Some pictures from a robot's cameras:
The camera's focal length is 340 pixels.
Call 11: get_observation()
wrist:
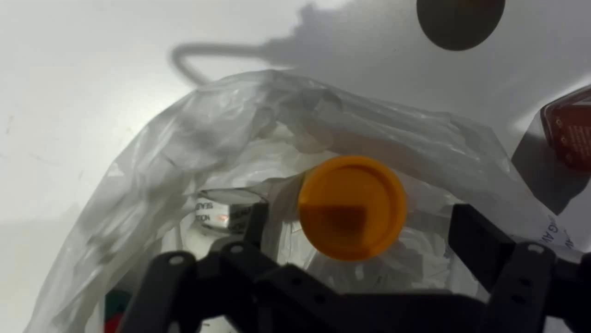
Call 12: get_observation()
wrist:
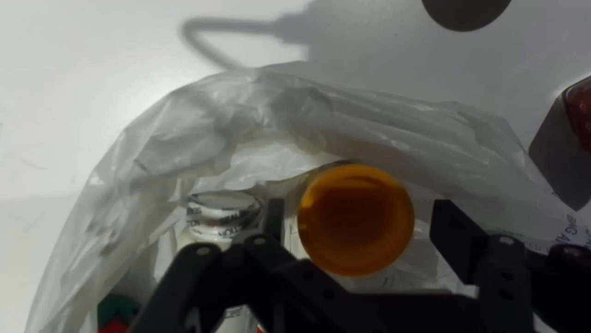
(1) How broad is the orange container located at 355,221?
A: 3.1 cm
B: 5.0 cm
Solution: B
